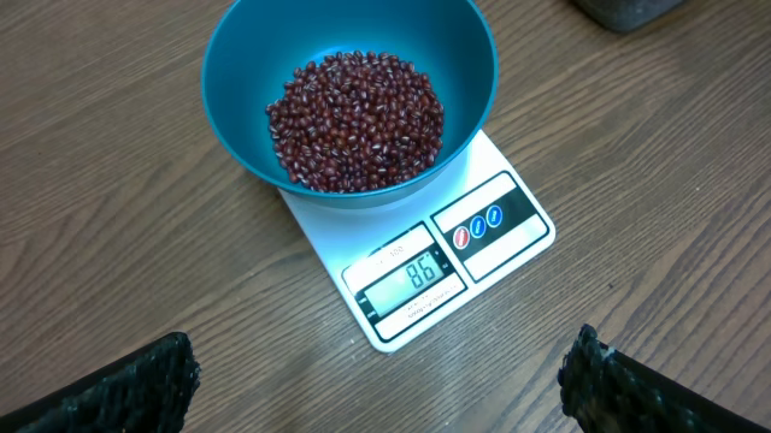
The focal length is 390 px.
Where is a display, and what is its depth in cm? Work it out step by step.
Location: (418, 274)
Endpoints: (371, 304), (437, 262)
Apparent span = √((437 - 371)² + (304 - 262)²) = 78 px
Physical span ≈ 5.3 cm
Depth = focal length × physical span / apparent span = 390 × 5.3 / 78 = 26.5 cm
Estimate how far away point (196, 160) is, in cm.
31.6
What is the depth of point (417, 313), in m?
0.259
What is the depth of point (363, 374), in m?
0.260
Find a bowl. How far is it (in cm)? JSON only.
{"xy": [274, 35], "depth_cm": 26.5}
